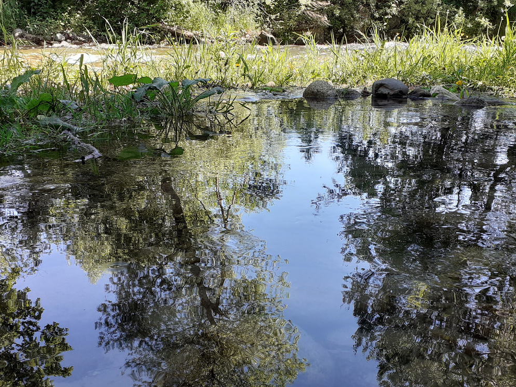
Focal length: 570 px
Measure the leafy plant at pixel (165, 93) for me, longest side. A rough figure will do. Approximately 62 cm.
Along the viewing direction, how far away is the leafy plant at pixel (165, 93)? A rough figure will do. That's 311 cm.
